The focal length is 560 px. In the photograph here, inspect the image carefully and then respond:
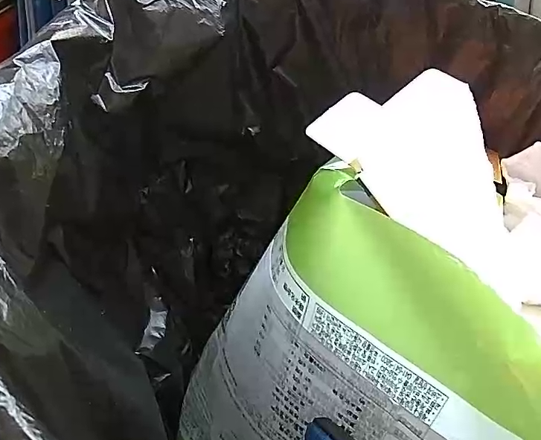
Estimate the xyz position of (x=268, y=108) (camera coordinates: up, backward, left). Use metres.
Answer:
(0.053, -0.259, 0.000)

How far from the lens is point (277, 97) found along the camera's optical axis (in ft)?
0.854

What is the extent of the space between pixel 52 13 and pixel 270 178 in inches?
10.01

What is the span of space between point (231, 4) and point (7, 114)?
133 millimetres

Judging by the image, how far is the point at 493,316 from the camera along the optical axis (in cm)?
13.0

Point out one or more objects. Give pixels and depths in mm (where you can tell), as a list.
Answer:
- green packet (452, 347): 134 mm
- black bag (56, 243)

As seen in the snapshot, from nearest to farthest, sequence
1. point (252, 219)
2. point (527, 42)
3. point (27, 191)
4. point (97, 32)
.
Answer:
point (27, 191), point (97, 32), point (527, 42), point (252, 219)

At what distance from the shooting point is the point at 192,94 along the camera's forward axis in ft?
0.741

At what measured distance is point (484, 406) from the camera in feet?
0.424

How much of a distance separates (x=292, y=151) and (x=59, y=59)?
0.449ft

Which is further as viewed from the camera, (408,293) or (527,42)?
(527,42)

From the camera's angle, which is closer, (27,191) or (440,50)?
(27,191)

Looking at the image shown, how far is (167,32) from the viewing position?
200mm

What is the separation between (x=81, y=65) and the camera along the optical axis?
0.541ft

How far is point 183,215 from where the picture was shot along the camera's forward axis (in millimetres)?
248

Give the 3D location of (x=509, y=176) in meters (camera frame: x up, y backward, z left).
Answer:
(0.022, -0.233, -0.107)

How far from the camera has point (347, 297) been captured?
0.488ft

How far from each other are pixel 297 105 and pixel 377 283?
13.9cm
